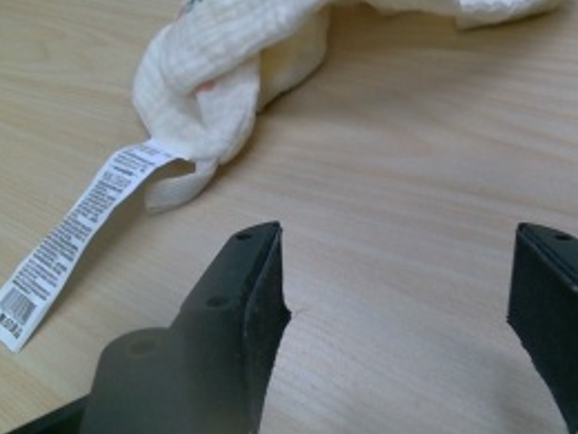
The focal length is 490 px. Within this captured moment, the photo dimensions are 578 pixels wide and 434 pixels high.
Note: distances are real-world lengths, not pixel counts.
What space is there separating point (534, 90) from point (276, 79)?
0.345ft

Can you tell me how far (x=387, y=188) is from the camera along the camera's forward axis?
0.553 feet

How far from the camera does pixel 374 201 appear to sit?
6.58 inches

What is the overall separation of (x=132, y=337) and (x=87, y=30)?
292 mm

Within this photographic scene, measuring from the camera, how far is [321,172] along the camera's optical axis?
0.183 metres

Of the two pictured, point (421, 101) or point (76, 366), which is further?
point (421, 101)

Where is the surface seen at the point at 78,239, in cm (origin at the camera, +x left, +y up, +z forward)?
(7.3, -0.8, 18.2)

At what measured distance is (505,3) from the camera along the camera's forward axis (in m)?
0.182

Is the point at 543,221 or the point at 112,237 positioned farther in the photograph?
the point at 112,237

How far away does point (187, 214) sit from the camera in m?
0.189

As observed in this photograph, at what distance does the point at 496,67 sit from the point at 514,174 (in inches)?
2.39

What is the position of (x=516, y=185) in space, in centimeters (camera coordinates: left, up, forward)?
(-7.6, 1.1, 15.4)

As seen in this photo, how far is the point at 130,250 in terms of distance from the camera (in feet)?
0.609

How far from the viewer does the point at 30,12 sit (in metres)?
0.356

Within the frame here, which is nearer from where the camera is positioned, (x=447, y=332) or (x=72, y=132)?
(x=447, y=332)

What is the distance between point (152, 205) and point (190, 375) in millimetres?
133

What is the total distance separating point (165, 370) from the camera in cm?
6.5
